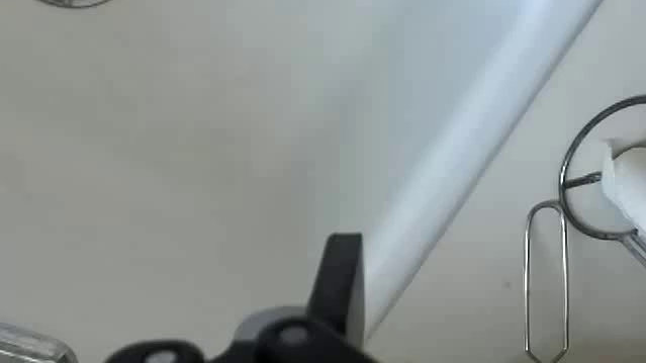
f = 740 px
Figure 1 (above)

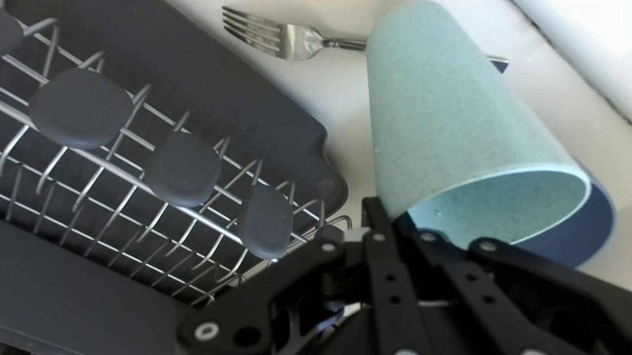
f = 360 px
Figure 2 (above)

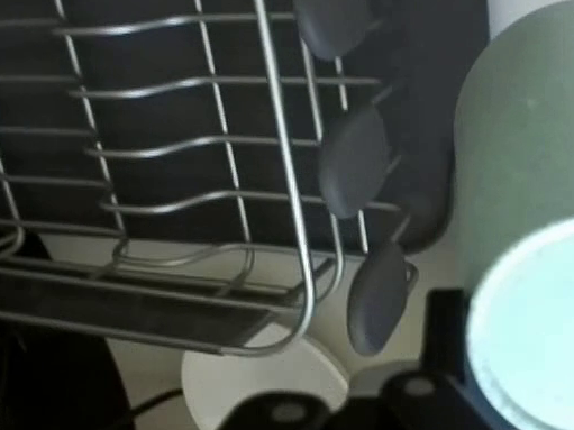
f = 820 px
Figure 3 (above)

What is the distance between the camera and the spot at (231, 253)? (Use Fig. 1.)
75.6 centimeters
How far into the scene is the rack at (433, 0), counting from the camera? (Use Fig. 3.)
38.2 centimeters
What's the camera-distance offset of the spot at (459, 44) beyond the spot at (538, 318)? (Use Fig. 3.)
23.6 centimeters
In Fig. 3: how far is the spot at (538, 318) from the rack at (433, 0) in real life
26.2 centimeters
